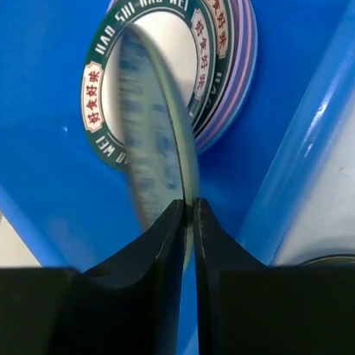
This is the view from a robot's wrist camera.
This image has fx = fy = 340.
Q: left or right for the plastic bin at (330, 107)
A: right
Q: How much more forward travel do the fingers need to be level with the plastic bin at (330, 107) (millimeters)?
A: about 27 mm
